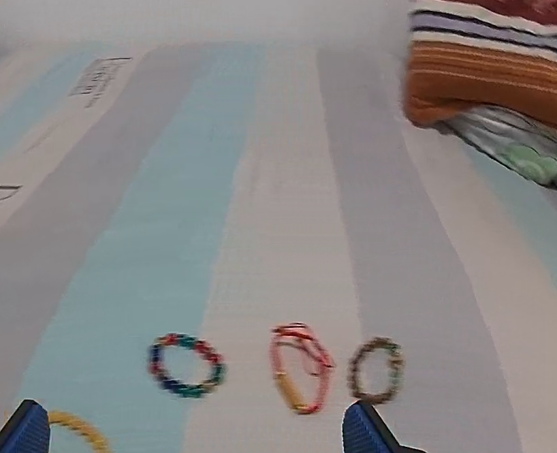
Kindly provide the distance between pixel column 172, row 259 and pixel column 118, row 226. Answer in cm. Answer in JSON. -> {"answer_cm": 9.9}
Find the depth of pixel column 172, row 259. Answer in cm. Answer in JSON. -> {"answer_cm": 44.1}
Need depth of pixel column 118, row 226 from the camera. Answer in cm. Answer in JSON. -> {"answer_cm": 48.5}
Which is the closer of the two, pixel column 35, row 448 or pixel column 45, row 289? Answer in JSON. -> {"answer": "pixel column 35, row 448"}
